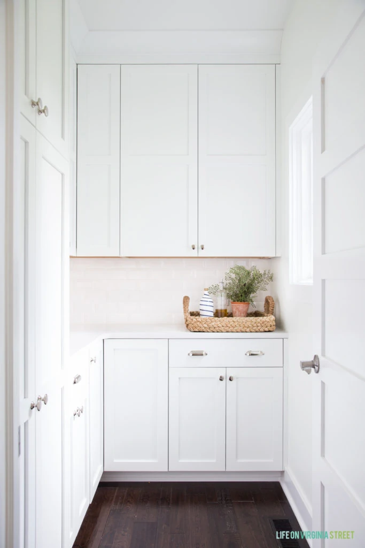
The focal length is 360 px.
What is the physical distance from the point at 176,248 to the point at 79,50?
1.38m

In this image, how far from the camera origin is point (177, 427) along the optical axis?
6.96 feet

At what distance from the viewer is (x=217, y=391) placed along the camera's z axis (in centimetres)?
212

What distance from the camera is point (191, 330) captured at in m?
2.18

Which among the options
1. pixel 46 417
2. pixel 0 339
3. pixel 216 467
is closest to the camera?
pixel 0 339

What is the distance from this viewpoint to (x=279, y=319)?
2352 mm

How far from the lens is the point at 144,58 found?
2273 millimetres

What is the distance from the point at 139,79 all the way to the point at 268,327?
68.7 inches

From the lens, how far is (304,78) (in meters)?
1.80

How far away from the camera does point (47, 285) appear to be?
1.21m

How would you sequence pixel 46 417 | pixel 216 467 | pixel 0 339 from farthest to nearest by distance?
pixel 216 467 → pixel 46 417 → pixel 0 339

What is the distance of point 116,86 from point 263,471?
8.41ft

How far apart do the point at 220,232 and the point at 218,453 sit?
1333 millimetres

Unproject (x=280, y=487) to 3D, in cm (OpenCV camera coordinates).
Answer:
(58, 127, 214)

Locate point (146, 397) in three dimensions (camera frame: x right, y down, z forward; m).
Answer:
(-0.21, 0.73, 2.12)

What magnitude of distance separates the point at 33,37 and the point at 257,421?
6.87ft

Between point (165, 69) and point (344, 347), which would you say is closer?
point (344, 347)

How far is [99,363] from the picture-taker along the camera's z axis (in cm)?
206

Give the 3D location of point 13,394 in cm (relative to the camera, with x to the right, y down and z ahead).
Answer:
(-42, 30, 89)

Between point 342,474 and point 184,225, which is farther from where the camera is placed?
point 184,225

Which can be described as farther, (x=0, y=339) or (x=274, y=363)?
(x=274, y=363)

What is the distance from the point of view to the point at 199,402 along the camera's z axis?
2.12 m

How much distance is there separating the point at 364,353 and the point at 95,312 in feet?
6.62
